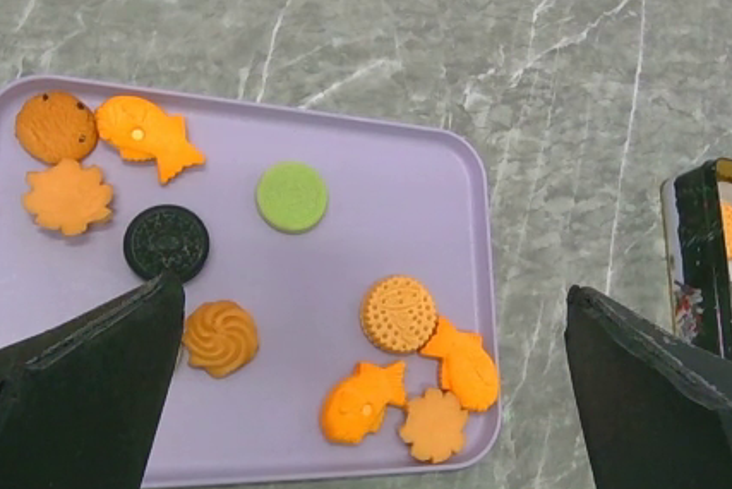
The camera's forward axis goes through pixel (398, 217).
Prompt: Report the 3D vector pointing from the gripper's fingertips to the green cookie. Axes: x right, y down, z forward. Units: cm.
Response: [-6.0, -3.1, 26.6]

